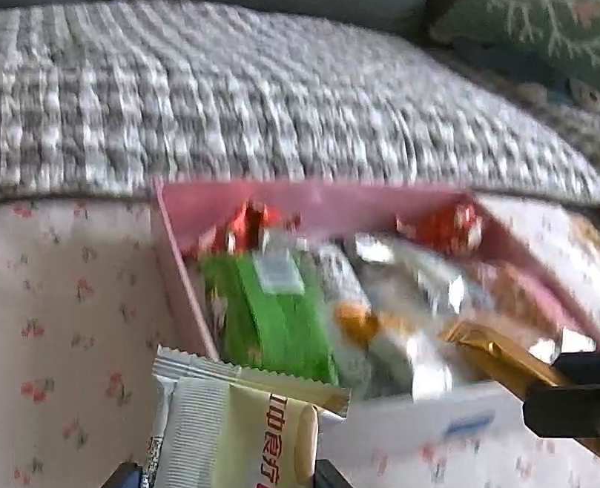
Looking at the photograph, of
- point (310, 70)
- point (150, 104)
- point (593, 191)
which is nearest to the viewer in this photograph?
point (150, 104)

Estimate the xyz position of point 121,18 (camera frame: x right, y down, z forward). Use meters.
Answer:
(-0.222, -0.307, 0.662)

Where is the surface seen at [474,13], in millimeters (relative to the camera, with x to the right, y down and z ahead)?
(312, -412, 882)

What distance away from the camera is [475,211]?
1.403 feet

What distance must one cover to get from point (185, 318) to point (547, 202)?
0.459m

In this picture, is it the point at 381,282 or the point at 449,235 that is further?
the point at 449,235

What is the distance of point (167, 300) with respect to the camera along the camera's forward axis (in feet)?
1.036

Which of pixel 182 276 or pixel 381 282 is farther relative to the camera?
pixel 381 282

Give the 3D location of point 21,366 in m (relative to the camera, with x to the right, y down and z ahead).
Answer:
(-0.144, 0.061, 0.256)

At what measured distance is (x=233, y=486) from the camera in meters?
0.131

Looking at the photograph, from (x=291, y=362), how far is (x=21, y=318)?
16.3 centimetres

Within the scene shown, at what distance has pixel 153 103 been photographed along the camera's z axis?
16.05 inches

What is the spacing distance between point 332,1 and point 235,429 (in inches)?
34.20

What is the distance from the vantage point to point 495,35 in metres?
0.855

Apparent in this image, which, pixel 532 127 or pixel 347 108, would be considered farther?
pixel 532 127

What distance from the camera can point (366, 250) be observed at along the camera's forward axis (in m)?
0.347

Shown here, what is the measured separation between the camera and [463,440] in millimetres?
267

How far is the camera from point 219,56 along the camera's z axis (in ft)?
1.692

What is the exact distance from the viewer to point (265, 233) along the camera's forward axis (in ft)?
1.119

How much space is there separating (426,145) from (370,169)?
0.267 feet

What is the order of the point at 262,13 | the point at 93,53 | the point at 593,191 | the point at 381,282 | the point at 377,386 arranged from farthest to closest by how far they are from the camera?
the point at 262,13 > the point at 593,191 > the point at 93,53 > the point at 381,282 > the point at 377,386

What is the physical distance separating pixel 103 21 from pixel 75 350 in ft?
1.710

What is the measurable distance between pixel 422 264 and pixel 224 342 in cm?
14.8
